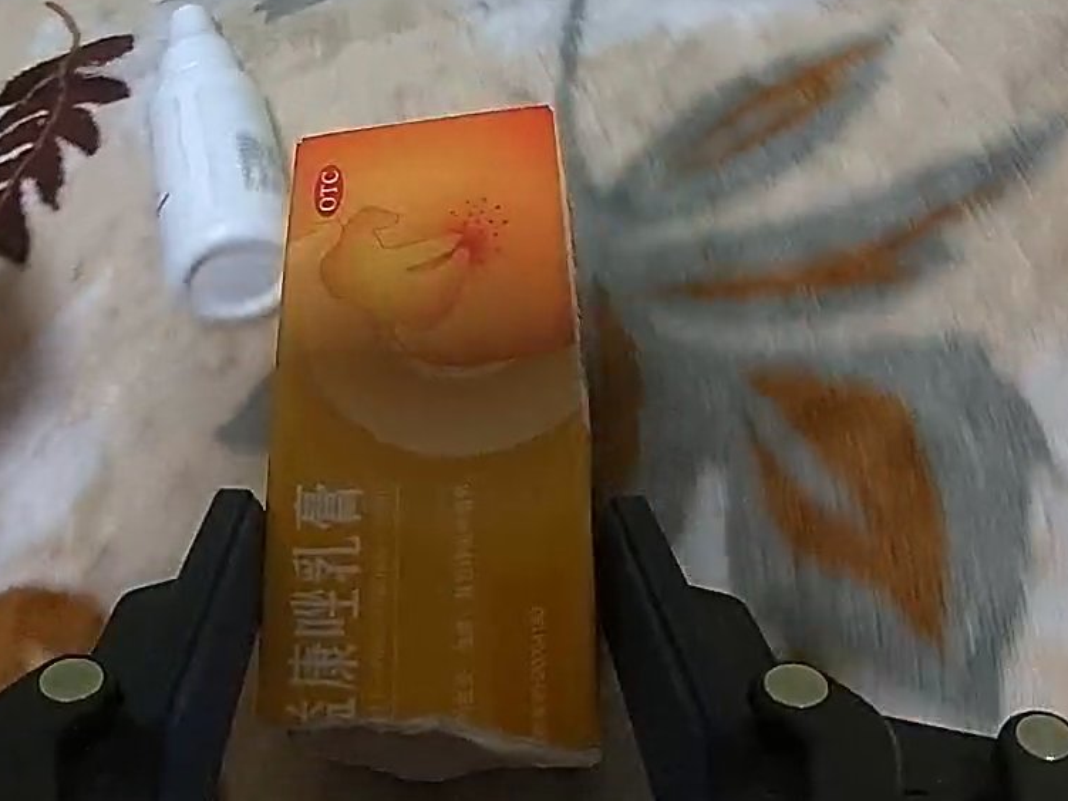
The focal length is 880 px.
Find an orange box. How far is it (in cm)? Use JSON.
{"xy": [428, 636], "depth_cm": 10.4}
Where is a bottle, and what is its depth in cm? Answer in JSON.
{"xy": [215, 155], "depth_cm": 17.9}
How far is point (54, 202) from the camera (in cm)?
23.1
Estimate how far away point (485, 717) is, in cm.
9.9
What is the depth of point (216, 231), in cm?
16.8
